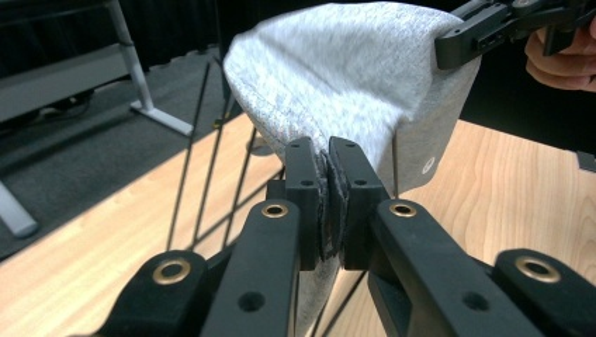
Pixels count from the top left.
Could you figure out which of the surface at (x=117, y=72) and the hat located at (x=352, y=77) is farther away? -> The surface at (x=117, y=72).
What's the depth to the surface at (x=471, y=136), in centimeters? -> 48.2 centimeters.
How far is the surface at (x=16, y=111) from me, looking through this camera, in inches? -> 49.4 inches.
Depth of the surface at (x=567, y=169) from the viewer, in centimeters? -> 42.5 centimeters.
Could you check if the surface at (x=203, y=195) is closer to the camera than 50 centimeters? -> Yes.
